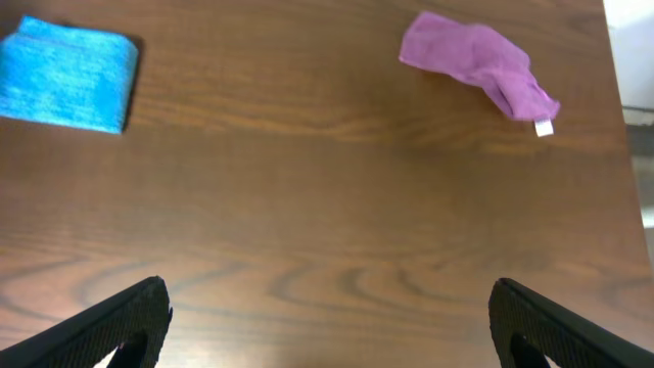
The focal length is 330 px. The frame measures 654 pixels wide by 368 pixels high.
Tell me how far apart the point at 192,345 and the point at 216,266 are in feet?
0.32

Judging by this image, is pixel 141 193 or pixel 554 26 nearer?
pixel 141 193

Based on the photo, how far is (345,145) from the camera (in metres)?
0.48

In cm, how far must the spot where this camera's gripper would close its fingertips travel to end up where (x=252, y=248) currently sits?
35.5

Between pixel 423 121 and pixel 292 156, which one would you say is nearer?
pixel 292 156

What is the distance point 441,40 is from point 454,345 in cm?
44.1

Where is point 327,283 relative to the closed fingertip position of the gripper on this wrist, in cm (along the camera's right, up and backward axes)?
(0.5, -9.9, -34.2)

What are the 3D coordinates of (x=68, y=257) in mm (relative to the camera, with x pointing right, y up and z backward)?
(-313, -92, -404)

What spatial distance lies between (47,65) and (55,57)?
0.01 m

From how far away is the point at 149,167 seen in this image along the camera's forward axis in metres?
0.44

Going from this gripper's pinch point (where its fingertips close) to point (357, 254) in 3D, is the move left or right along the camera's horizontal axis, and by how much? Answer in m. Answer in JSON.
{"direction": "right", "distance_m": 0.045}

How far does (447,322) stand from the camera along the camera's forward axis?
0.45 m

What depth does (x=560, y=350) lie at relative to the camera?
0.07 metres

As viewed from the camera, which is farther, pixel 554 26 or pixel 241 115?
pixel 554 26

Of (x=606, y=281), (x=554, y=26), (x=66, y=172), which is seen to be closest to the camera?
(x=66, y=172)

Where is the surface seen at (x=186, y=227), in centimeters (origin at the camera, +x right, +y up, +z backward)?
(-17.8, -5.8, -42.8)

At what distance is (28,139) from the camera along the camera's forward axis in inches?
16.77

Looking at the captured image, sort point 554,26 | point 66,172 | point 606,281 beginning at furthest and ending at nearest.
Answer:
point 554,26 > point 606,281 > point 66,172

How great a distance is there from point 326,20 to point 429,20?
0.541 feet

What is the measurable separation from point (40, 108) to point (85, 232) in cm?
16.1

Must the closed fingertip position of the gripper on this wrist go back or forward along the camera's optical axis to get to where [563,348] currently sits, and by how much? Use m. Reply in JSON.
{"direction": "back", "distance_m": 0.029}

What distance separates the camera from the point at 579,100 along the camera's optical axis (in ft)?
1.81

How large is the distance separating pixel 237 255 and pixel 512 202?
0.41 meters

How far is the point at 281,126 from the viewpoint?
1.555 feet

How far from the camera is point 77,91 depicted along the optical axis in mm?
411

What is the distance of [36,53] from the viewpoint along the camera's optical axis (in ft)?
1.32

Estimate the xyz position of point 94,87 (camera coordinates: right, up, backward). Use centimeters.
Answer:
(-29.1, 12.0, -41.6)
